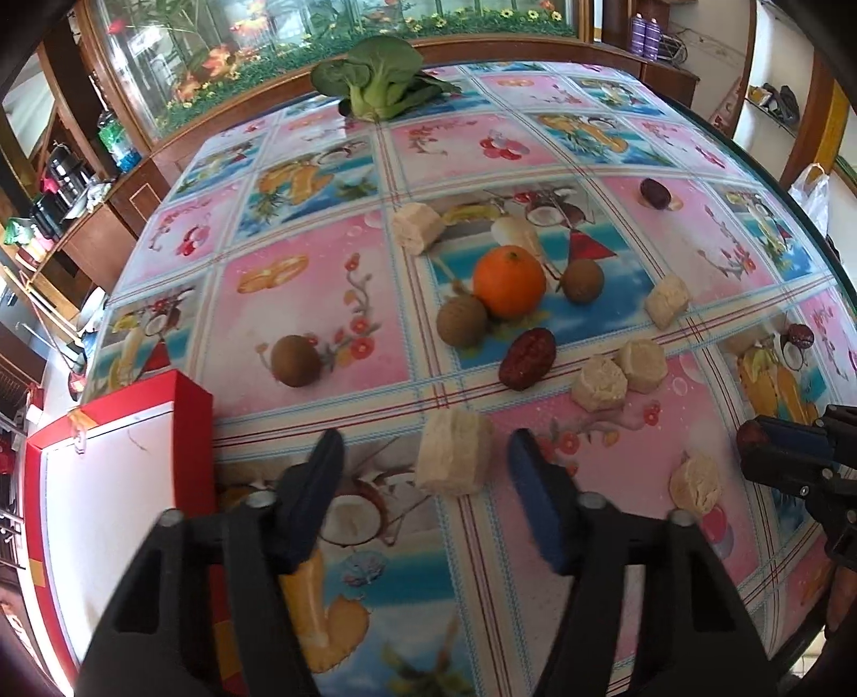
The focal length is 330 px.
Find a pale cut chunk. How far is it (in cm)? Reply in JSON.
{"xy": [453, 458], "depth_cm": 10.4}
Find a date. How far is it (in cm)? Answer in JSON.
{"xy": [531, 354], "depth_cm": 12.7}
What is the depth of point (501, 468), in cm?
12.0
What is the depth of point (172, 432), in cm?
10.2
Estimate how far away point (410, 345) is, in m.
0.153
